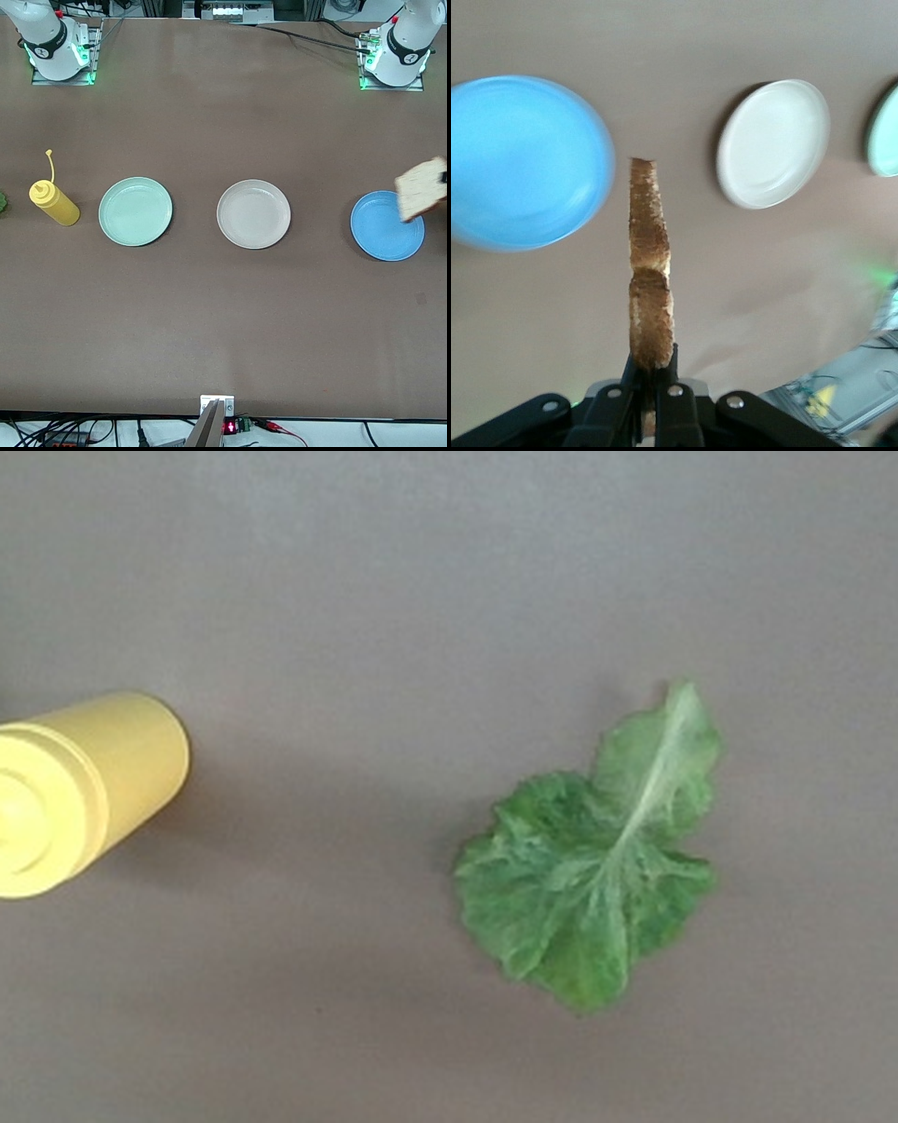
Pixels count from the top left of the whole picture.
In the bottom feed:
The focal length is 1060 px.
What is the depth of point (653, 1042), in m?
0.567
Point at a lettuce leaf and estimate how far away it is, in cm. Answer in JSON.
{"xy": [591, 861], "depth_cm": 52.8}
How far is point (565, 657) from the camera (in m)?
0.520
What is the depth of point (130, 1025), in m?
0.582
